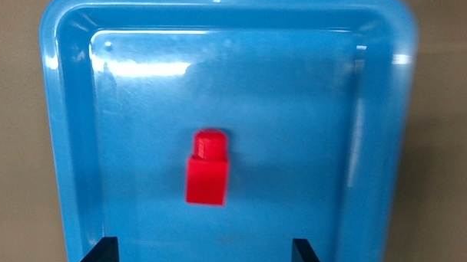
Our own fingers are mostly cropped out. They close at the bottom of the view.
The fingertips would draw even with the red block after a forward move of 69mm.
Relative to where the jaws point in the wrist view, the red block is 41mm up.
